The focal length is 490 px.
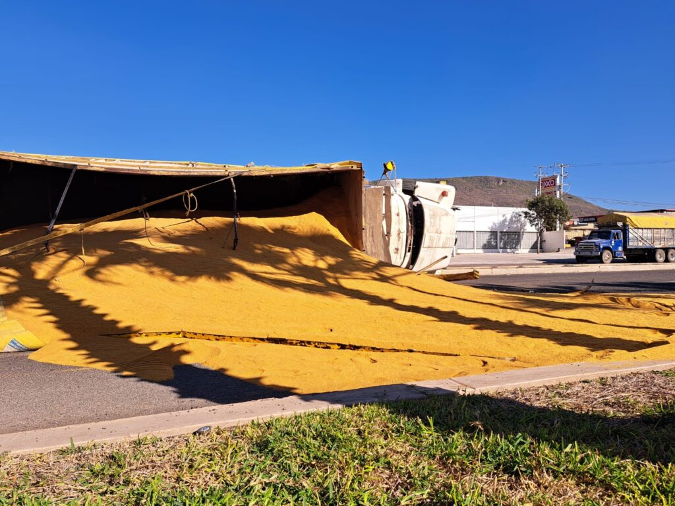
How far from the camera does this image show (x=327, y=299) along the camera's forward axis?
8789 millimetres

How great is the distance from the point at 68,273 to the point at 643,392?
8.42 metres

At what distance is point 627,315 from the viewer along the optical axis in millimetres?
8539

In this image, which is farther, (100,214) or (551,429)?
(100,214)

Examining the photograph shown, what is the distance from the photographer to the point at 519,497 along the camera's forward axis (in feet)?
8.19

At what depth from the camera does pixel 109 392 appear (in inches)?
183

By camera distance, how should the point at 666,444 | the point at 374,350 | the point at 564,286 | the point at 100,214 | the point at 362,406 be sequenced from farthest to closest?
1. the point at 564,286
2. the point at 100,214
3. the point at 374,350
4. the point at 362,406
5. the point at 666,444

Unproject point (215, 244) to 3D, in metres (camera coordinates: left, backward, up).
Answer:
(2.75, -10.96, 0.20)

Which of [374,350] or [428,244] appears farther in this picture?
[428,244]

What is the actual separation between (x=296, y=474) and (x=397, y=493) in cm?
58

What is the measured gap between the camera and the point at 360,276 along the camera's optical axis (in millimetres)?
10539

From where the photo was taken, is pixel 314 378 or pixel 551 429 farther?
pixel 314 378

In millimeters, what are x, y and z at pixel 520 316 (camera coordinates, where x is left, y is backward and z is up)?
(-3080, -8203, -1071)

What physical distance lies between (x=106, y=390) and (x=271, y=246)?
22.8ft

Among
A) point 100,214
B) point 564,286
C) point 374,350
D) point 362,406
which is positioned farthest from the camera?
point 564,286

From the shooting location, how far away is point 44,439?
3.27m

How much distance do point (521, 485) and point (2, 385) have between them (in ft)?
16.2

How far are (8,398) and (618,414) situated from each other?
17.2 ft

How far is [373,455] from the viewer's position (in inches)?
117

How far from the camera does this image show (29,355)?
6117 millimetres

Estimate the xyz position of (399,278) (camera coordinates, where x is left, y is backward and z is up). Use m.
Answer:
(-1.37, -10.86, -0.57)

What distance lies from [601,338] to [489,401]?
371cm

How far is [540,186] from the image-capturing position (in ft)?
221
